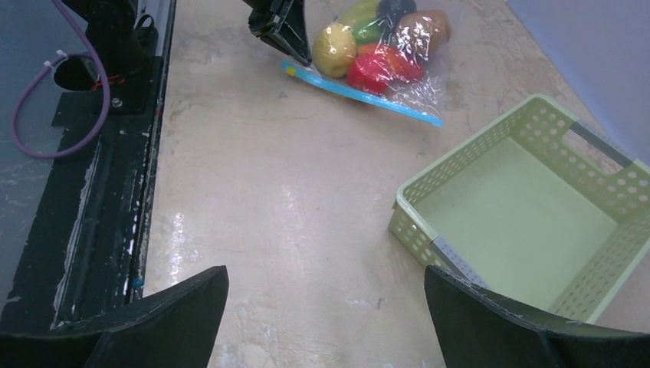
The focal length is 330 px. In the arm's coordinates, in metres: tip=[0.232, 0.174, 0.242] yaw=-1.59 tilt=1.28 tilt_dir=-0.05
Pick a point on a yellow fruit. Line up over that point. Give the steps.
Yellow fruit: pixel (335, 45)
Spot straight below the gripper: (307, 340)
Offset right in the image ≈ 0.030 m
Offset up in the image ≈ 0.402 m
Image right, in the arm's axes = (cos(yaw), sin(yaw)) = (cos(-1.59), sin(-1.59)) = (-0.019, -1.000)
Image up, in the arm's axes = (-sin(yaw), cos(yaw)) = (1.000, -0.019)
Move = offset right · image right + offset up · image up = 0.030 · (-0.019, -1.000) + 0.402 · (1.000, -0.019) = (0.401, -0.038) m
New position = tip + move = (0.232, 0.174) + (0.401, -0.038) = (0.633, 0.136) m
Length of the move = √(0.401² + (-0.038)²) = 0.403 m
Lined up already (within 0.02 m)? 0.403 ≥ 0.02, so no
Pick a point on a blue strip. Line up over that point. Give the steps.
Blue strip: pixel (342, 90)
Spot straight below the gripper: (307, 340)
Offset right in the image ≈ 0.043 m
Offset up in the image ≈ 0.335 m
Image right, in the arm's axes = (cos(yaw), sin(yaw)) = (cos(-1.59), sin(-1.59)) = (-0.019, -1.000)
Image up, in the arm's axes = (-sin(yaw), cos(yaw)) = (1.000, -0.019)
Move = offset right · image right + offset up · image up = 0.043 · (-0.019, -1.000) + 0.335 · (1.000, -0.019) = (0.334, -0.049) m
New position = tip + move = (0.232, 0.174) + (0.334, -0.049) = (0.566, 0.125) m
Length of the move = √(0.334² + (-0.049)²) = 0.338 m
Lined up already (within 0.02 m)? 0.338 ≥ 0.02, so no
